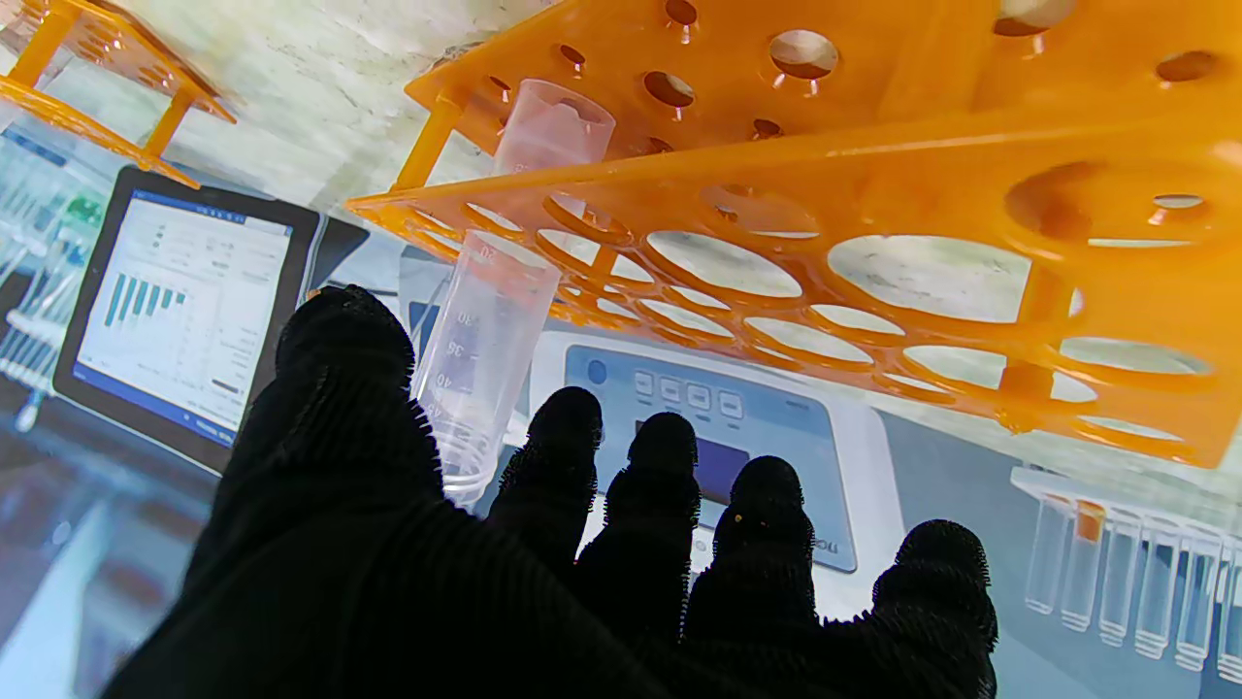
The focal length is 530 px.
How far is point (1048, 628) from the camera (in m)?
0.524
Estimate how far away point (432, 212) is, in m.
0.133
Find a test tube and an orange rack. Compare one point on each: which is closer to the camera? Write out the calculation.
Test tube: at (1054, 506), depth ≈ 56.4 cm
Orange rack: at (97, 30), depth ≈ 25.4 cm
Depths: 25.4 < 56.4
Answer: orange rack
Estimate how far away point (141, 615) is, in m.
0.626
